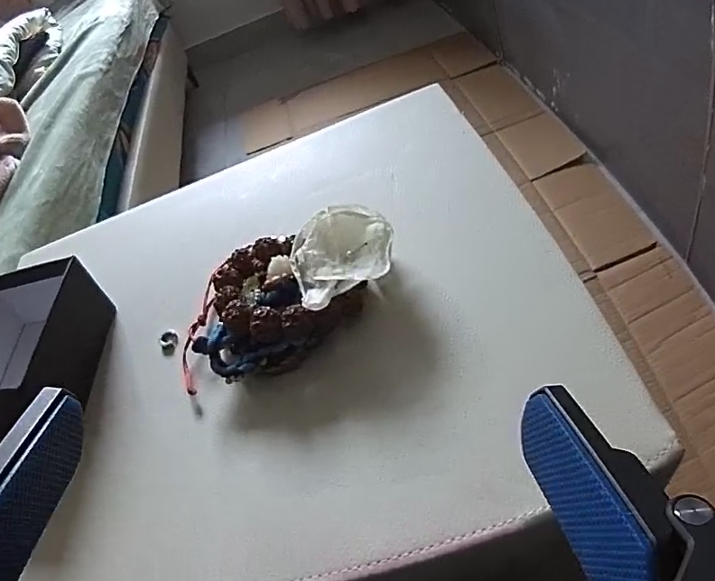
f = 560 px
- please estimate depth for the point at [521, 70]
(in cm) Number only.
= 117.6
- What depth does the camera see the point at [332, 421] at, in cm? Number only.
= 28.6
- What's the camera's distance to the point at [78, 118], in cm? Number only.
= 75.8
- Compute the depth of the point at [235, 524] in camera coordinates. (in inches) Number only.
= 10.2
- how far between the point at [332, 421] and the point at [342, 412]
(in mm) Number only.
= 7
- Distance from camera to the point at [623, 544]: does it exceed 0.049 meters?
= yes
